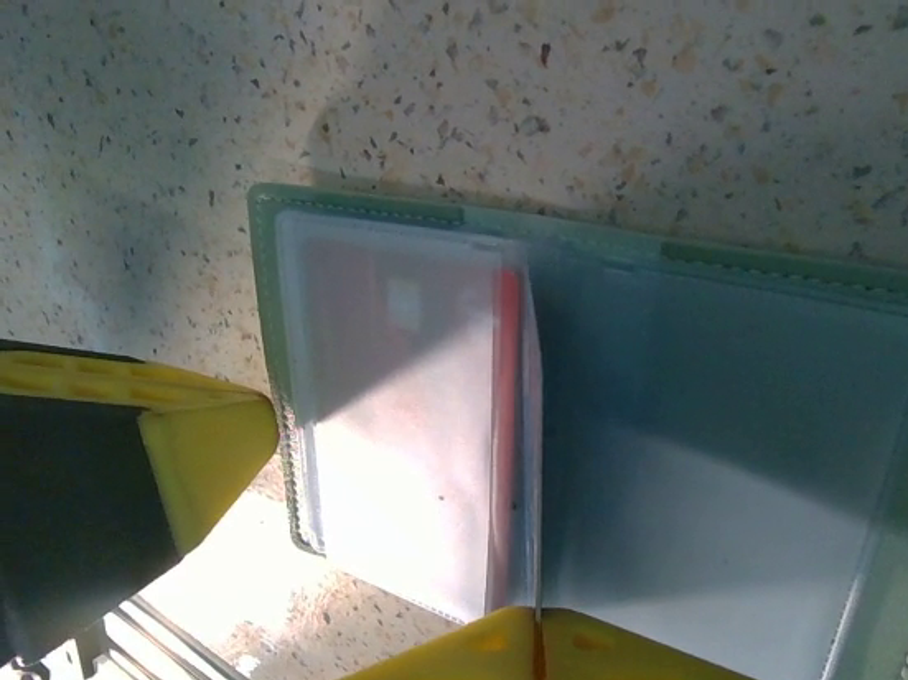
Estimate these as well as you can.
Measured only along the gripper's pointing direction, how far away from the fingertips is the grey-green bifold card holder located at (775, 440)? 3 centimeters.
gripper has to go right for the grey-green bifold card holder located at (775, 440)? Yes.
